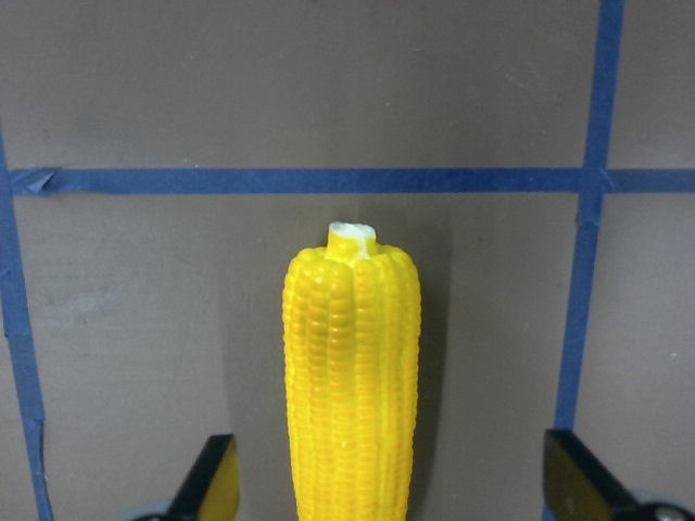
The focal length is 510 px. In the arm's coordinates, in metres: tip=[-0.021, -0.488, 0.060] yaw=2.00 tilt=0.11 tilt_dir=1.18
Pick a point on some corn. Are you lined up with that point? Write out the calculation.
Corn: at (351, 295)
Spot straight below the gripper: (379, 415)
Error right in the picture: about -0.009 m
Error up in the picture: about 0.044 m
Picture right, in the arm's axes = (cos(yaw), sin(yaw)) = (cos(2.00), sin(2.00)) = (-0.416, 0.909)
Picture up, in the arm's axes = (-sin(yaw), cos(yaw)) = (-0.909, -0.416)
Move = error right * picture right + error up * picture up = -0.009 * (-0.416, 0.909) + 0.044 * (-0.909, -0.416) = (-0.036, -0.026) m
New position = tip + move = (-0.021, -0.488) + (-0.036, -0.026) = (-0.057, -0.514) m
Distance to move = sqrt((-0.036)^2 + (-0.026)^2) = 0.044 m
Lined up (within 0.02 m)? 0.044 >= 0.02, so no
